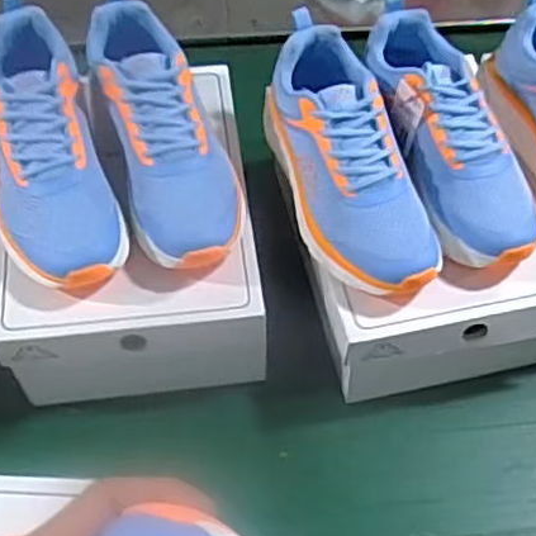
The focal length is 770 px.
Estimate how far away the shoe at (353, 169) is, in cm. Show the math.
Opposite edges: (293, 10), (405, 296)
Actual size across the view ≈ 28.1 cm
Size in the image = √((405 − 293)² + (296 − 10)²) = 307 px
Distance = focal length × actual size / size in the image = 770 × 28.1 / 307 = 70.5 cm
